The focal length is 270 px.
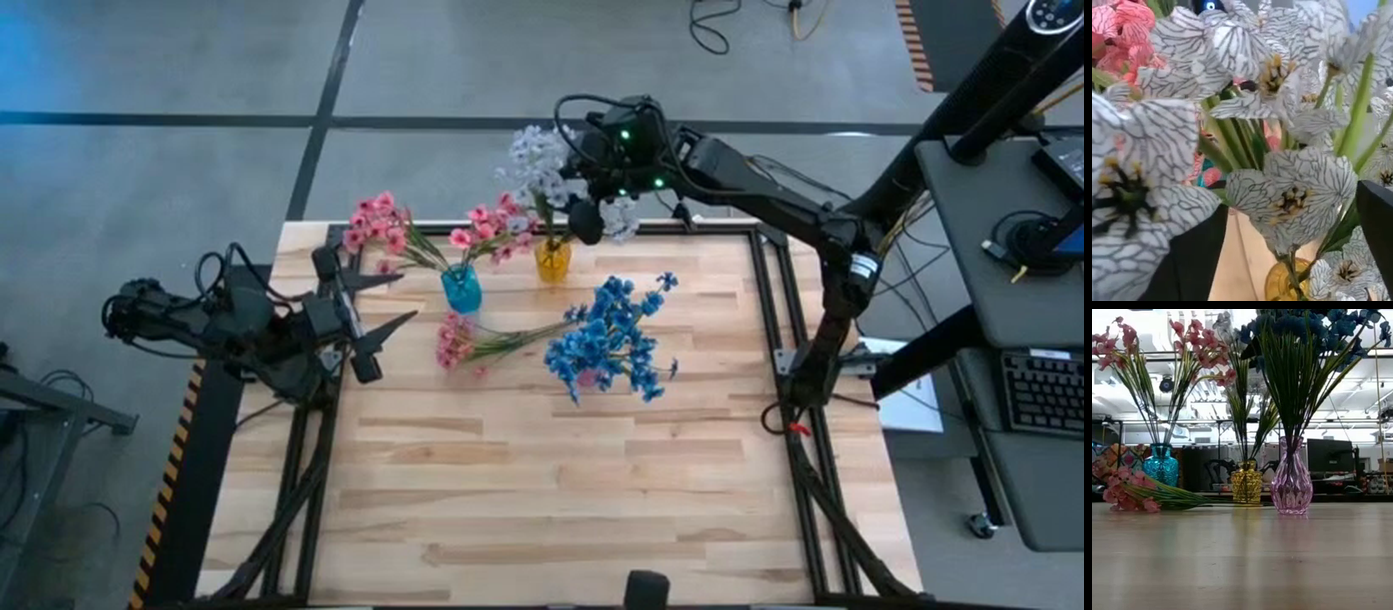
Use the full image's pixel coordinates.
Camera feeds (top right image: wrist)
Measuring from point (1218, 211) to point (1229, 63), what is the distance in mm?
52

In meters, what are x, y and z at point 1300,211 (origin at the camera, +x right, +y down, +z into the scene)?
(0.025, 0.026, 0.115)

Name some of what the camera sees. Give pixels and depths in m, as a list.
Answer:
- white blooms (1292, 196): 0.113 m

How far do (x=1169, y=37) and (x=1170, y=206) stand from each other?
7.3cm

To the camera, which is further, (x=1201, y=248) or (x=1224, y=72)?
(x=1224, y=72)

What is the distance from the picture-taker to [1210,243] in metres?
0.085

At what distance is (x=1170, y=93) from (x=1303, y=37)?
5.9 centimetres

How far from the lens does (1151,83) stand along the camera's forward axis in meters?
0.116

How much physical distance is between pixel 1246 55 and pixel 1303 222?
0.073 m

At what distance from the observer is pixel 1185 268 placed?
67 mm

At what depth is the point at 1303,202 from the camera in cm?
11.3

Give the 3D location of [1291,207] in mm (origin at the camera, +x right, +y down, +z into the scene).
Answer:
(21, 24, 115)

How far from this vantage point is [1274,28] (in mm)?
110

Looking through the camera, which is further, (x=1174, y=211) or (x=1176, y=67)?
(x=1176, y=67)

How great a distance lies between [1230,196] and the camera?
0.115m

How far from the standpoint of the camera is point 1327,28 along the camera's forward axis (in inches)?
4.27

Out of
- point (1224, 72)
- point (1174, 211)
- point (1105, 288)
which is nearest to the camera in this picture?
point (1105, 288)

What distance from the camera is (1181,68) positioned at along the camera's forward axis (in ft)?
0.363
